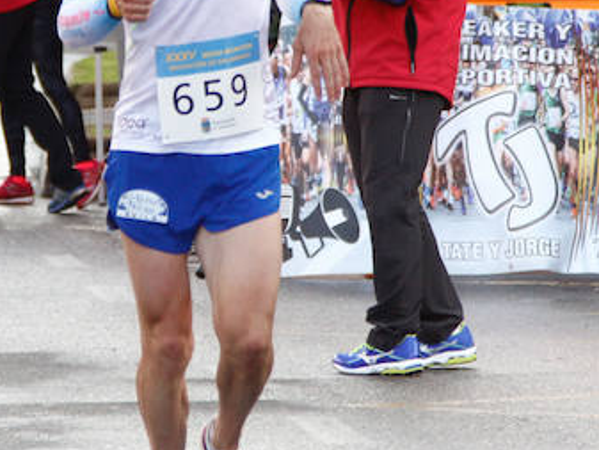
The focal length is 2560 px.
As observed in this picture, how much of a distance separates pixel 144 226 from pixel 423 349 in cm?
318

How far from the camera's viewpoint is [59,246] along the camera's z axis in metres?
12.3

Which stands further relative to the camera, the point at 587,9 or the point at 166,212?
the point at 587,9

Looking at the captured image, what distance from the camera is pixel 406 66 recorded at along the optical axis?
28.5ft

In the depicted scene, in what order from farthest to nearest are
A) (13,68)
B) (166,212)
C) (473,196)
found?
(13,68) > (473,196) > (166,212)

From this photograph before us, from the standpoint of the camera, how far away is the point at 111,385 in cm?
849

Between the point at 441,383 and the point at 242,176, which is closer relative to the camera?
the point at 242,176

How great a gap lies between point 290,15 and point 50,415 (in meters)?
2.16

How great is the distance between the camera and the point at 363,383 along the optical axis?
869 centimetres

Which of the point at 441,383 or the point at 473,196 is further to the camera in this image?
the point at 473,196

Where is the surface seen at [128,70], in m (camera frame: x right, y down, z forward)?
(-0.40, -0.36, 5.98)

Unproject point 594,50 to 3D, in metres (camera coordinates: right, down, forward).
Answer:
(1.28, -0.76, 11.23)

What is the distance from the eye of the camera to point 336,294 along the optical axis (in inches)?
425

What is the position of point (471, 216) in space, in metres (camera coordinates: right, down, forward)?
(0.74, -0.04, 11.02)

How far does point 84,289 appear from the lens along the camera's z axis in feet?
35.6

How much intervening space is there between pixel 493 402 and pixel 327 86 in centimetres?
245

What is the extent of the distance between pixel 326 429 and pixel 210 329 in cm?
195

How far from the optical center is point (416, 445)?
7571 millimetres

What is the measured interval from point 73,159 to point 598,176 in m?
3.80

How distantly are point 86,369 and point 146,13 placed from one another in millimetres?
3242

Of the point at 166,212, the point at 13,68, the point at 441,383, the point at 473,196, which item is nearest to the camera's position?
the point at 166,212

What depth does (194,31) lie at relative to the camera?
5.88 m

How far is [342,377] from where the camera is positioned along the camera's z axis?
8768 millimetres
